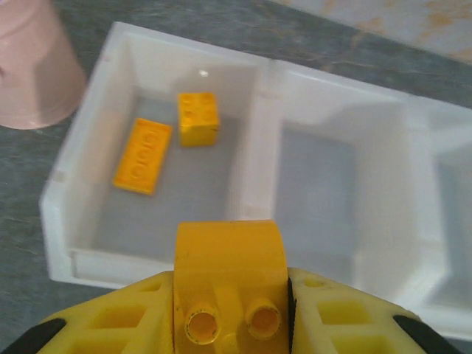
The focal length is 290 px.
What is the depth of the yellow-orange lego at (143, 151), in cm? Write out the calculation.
Real size ≈ 6.3 cm
Edge pixels: (132, 190), (153, 122)
Apparent size = √((153 − 132)² + (190 − 122)²) = 71 px
Distance from the camera = focal length × real size / apparent size = 290 × 6.3 / 71 = 25.7 cm
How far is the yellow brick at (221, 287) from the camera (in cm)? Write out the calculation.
Real size ≈ 3.1 cm
Edge pixels: (174, 287), (287, 287)
Apparent size = 287 − 174 = 113 px
Distance from the camera = focal length × real size / apparent size = 290 × 3.1 / 113 = 8.0 cm
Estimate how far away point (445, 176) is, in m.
0.309
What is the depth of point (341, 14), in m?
0.388
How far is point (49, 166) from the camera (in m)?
0.243
